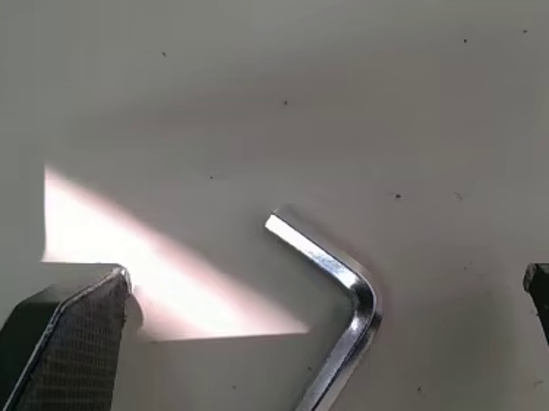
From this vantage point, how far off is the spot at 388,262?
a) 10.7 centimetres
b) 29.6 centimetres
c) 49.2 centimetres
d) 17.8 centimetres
a)
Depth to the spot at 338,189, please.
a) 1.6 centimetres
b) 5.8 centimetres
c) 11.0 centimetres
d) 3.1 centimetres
c)
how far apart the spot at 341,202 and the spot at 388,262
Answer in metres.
0.014 metres.
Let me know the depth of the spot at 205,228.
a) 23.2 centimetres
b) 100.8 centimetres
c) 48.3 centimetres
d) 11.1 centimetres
d)
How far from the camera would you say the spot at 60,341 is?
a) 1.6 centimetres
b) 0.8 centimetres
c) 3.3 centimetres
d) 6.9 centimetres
d)
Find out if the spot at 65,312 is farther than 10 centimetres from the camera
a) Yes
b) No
b)
